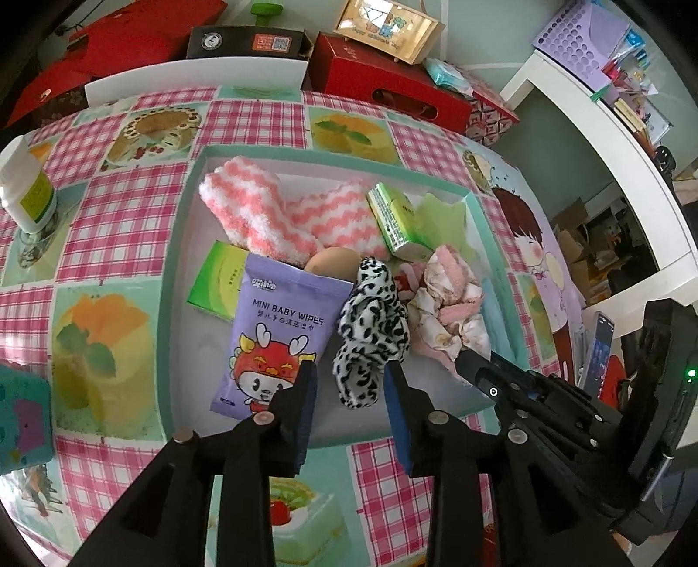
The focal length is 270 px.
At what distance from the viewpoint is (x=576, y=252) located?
1.688 ft

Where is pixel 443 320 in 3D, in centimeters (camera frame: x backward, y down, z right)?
(-17.3, 1.4, 6.5)

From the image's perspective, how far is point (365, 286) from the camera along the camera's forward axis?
5.82 inches

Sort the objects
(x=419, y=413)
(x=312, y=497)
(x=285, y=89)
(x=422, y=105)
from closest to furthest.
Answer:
(x=419, y=413)
(x=312, y=497)
(x=285, y=89)
(x=422, y=105)

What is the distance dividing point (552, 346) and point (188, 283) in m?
0.400

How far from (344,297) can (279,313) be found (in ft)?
0.124

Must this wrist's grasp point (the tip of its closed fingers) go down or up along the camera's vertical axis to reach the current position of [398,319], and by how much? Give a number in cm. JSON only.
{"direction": "up", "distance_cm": 2.4}

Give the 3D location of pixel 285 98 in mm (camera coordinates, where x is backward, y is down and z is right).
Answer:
(-275, -269, -83)

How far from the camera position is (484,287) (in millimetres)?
213

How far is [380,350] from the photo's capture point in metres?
0.144

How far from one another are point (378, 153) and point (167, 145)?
0.244m

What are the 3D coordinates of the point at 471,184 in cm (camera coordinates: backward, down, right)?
(-33.7, -17.0, 18.2)

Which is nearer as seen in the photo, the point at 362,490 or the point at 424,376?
the point at 362,490

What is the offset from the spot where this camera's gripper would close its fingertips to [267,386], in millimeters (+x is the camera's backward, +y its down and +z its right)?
(-8, 13, -44)

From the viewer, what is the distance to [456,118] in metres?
0.450

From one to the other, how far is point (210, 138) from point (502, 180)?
447 mm

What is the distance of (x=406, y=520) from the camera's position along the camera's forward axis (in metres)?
0.151

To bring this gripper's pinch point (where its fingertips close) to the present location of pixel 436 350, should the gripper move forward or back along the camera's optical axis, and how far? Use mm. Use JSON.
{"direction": "forward", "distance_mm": 45}

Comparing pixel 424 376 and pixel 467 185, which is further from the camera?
pixel 467 185

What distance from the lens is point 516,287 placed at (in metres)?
0.285

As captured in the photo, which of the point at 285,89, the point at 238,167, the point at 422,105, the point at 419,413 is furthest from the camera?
the point at 422,105

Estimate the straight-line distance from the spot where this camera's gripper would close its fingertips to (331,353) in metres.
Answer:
0.048

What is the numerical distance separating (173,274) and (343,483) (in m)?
0.182

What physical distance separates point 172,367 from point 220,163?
17.3 centimetres

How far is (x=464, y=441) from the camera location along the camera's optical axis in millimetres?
67

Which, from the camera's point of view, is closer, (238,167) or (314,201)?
(238,167)

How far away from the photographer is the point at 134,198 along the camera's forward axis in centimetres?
17.3
